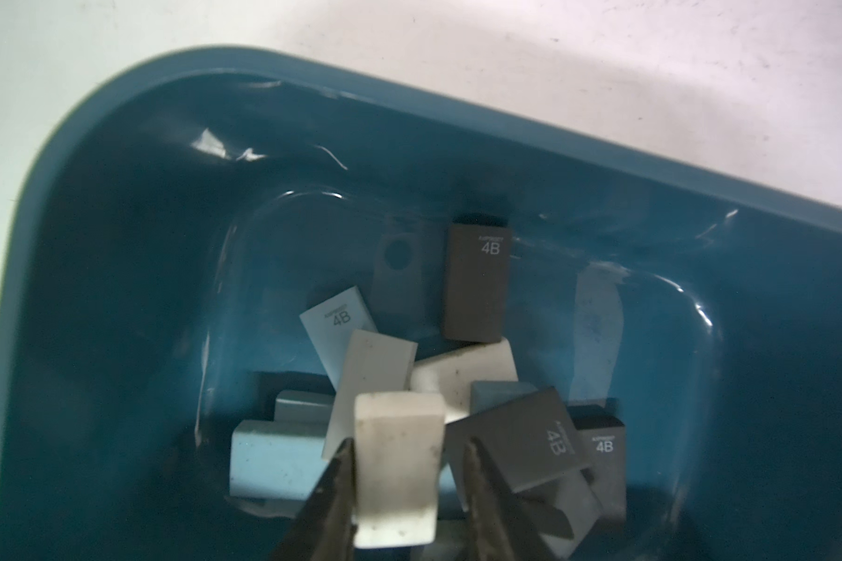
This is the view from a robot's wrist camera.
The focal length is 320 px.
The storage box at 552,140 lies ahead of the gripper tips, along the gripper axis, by 1.4 cm.
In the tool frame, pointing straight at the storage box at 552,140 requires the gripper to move up.
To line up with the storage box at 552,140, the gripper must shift right.
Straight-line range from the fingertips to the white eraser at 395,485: 1.3 cm.
